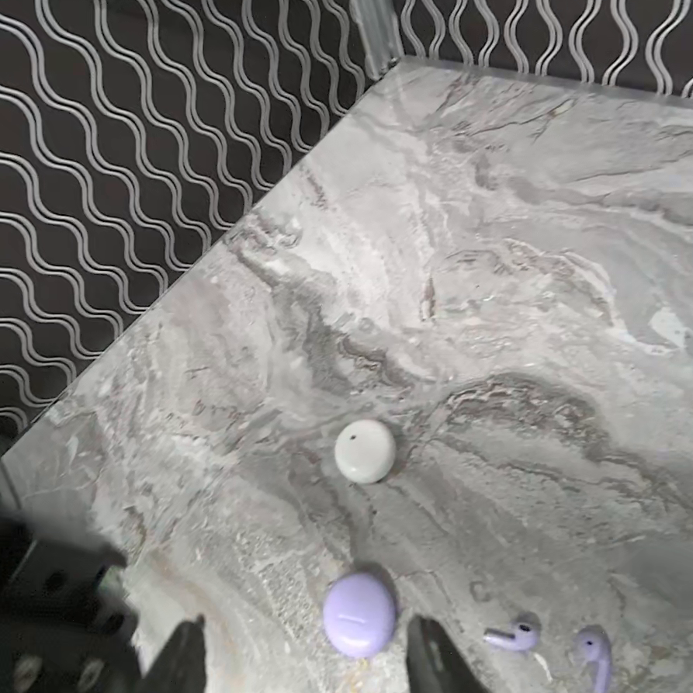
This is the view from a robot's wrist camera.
Can I get the width of the round white case at pixel <365, 451>?
[A] 1.1 cm [B] 0.5 cm [C] 2.4 cm [D] 5.1 cm
D
How much distance separates the camera from the shut lavender case at pixel <359, 618>?
[A] 69.2 cm [B] 34.4 cm
B
Tell me the distance from the camera to the round white case at pixel <365, 451>.
[A] 22.1 cm [B] 40.7 cm
B
